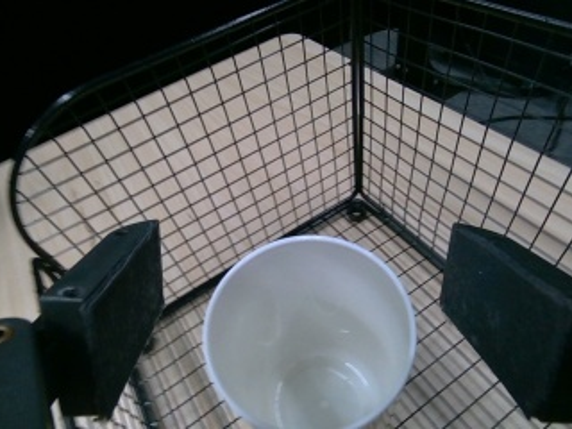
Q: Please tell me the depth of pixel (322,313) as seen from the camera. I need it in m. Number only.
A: 0.198
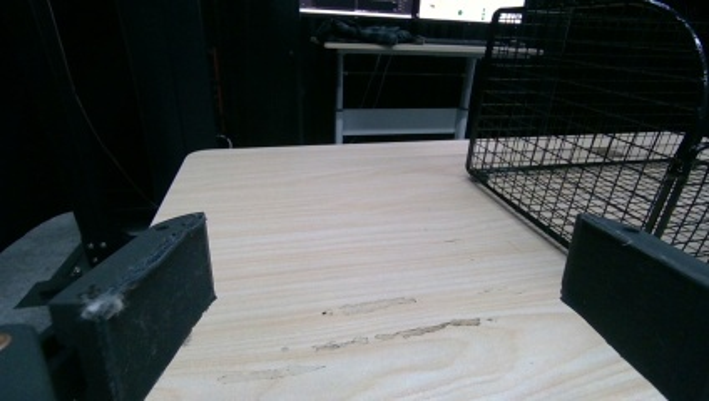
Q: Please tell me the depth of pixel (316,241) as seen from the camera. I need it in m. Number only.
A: 0.282
